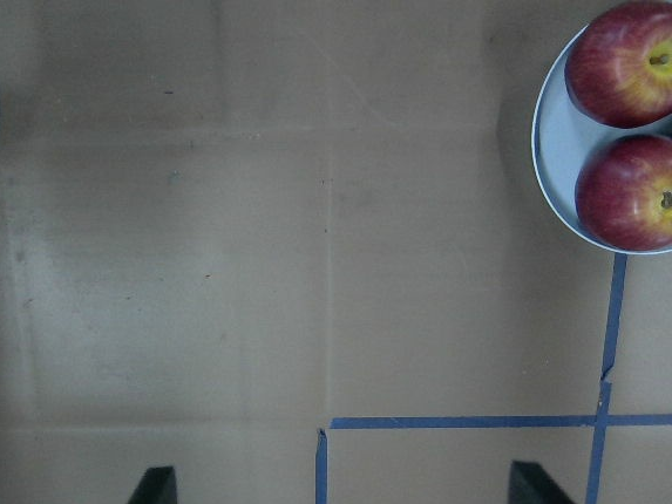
The forward distance from the fingertips along the gripper's pointing direction to the plate at x=567, y=135 is 10.3in.
Relative to the jaws, the side-to-side position of the apple at x=623, y=186 is 7.9in right.
Along where the gripper points, the separation between its tips and the apple at x=623, y=186 is 8.2in.
The TCP, moving up or down in the tool frame to center on the plate at x=567, y=135, needs to go 5.4in up.
Centering the tool tip on the plate at x=567, y=135 calls for a sideways translation of 7.3in right.
